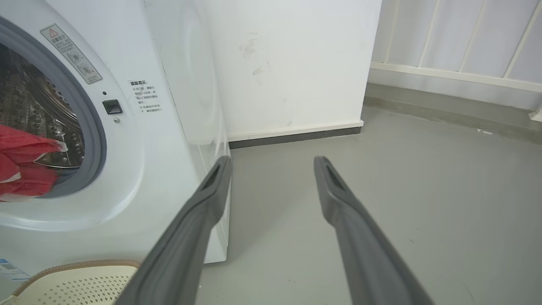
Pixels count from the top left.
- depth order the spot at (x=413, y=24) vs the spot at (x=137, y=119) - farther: spot at (x=413, y=24)
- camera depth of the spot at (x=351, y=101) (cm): 98.0
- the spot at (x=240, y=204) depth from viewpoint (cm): 76.3
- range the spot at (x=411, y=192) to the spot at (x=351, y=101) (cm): 46.5
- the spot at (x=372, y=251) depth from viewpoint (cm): 6.5
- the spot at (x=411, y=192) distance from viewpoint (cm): 75.3
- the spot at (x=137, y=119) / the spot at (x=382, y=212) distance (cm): 73.2
